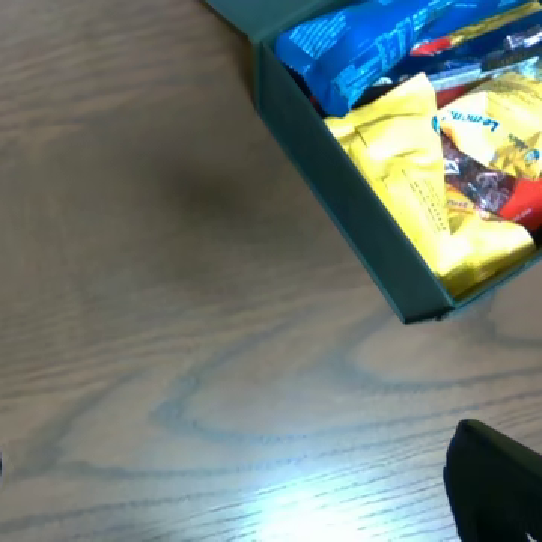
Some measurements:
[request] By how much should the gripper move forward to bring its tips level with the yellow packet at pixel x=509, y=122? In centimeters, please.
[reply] 20.5
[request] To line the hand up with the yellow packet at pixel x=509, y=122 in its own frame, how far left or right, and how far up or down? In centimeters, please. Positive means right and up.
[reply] [16.1, 2.9]
